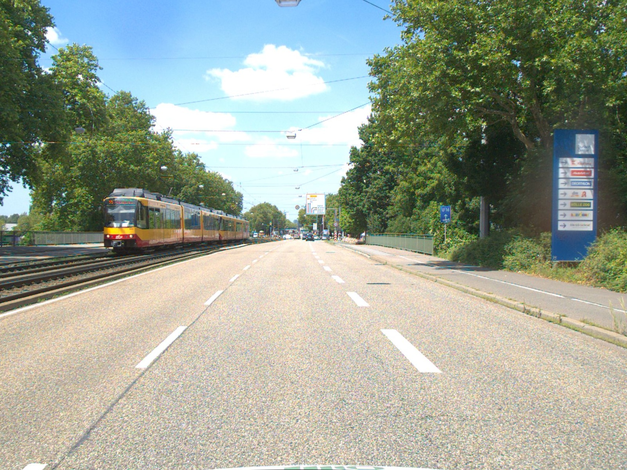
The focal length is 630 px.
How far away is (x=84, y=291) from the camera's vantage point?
583 inches

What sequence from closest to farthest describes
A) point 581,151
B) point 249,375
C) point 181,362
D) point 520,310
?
point 249,375 < point 181,362 < point 520,310 < point 581,151

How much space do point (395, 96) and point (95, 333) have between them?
1765cm

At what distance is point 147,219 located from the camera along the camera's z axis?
39156mm

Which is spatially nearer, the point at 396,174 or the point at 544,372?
the point at 544,372

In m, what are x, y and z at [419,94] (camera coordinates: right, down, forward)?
(3.61, -4.56, 21.60)

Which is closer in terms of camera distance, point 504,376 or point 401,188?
point 504,376

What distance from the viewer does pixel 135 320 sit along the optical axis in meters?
10.3

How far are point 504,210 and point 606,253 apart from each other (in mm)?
10983

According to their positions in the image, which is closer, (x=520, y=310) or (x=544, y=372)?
(x=544, y=372)

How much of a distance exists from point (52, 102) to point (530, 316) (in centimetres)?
3625

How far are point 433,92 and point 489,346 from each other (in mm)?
14357

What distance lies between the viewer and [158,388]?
5921 mm

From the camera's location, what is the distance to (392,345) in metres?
8.51

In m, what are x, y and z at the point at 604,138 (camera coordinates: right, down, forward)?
(11.65, -3.70, 25.54)

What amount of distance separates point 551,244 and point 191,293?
14022mm

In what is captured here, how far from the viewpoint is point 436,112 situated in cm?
2211

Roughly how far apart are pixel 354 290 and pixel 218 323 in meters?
6.40

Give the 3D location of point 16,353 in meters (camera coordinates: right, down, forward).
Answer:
(-3.55, 1.36, 7.51)

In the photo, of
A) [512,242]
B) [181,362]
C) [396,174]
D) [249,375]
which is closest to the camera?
[249,375]

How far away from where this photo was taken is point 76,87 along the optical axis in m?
44.9

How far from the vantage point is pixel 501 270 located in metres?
23.7

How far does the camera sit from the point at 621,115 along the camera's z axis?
23.9m
